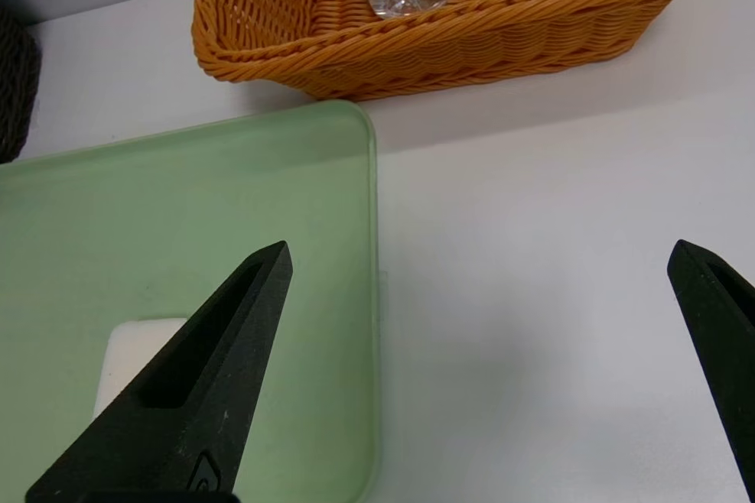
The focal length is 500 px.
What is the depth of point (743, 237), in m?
0.271
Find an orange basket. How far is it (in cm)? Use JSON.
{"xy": [314, 44], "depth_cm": 26.4}
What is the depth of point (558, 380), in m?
0.267
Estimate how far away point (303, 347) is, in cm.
30.3
